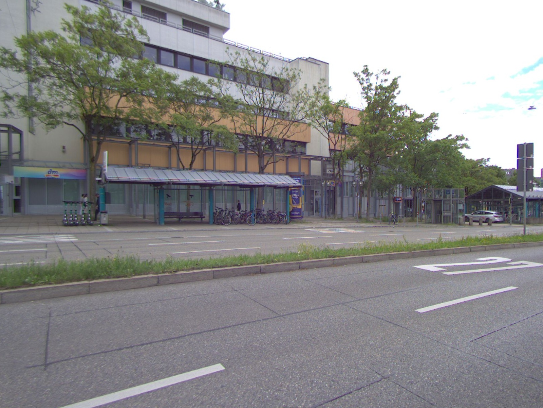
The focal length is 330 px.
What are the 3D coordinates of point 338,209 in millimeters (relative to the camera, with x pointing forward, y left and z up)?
(43318, -8770, -767)

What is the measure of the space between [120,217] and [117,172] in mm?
5077

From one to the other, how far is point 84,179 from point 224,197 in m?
11.1

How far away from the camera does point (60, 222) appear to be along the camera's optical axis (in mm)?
18877

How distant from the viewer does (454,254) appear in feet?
31.5

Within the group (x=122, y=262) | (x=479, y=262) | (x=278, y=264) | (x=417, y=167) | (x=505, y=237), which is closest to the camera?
(x=122, y=262)

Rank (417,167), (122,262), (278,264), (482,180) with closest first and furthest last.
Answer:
(122,262), (278,264), (417,167), (482,180)

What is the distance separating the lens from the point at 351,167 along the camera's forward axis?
125ft

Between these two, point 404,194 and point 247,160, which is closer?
point 247,160

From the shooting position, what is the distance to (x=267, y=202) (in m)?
37.5

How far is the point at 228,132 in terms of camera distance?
24442 mm

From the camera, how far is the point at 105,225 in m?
18.9

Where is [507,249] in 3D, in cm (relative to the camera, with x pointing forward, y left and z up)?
(1094, -804, -147)

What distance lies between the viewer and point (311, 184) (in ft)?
135

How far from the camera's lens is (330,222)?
26846 mm

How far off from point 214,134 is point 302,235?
10.7 metres

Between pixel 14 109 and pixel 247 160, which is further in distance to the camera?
pixel 247 160

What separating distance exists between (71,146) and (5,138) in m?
4.40

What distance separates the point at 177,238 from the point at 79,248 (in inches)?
153

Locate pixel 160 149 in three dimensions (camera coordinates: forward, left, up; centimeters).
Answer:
(3101, 1003, 478)

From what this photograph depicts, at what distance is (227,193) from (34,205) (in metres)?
15.8

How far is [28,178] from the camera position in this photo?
2585cm

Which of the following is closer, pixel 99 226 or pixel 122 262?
pixel 122 262
